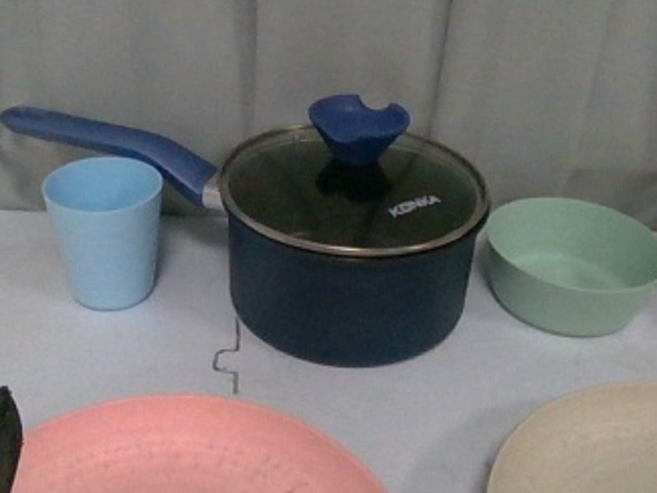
Before grasping, the arm should get the cream-beige plate at (575, 455) into the image centre. Should the camera yaw right or left?
Right.

Mirror this picture across its vertical midline: is the light blue cup now right or left of centre?
Right.

Would turning the camera to the left make the cream-beige plate at (575, 455) drift toward the edge of the frame?
Yes.

Would a sideways shift to the camera's right take the gripper toward or away from the light blue cup?
Away from.

